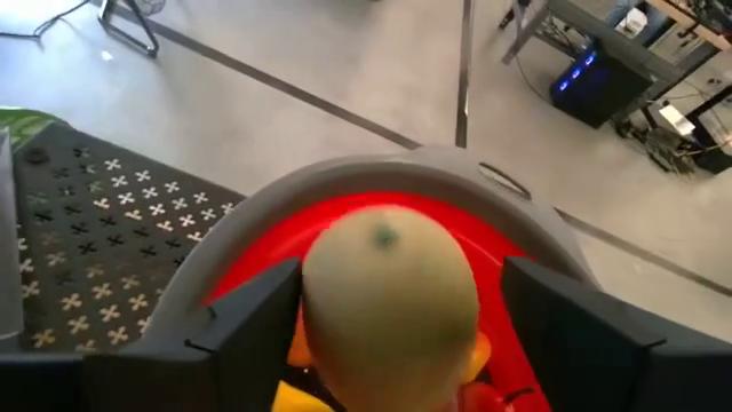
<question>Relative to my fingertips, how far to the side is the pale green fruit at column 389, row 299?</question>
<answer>Left by 7 mm.</answer>
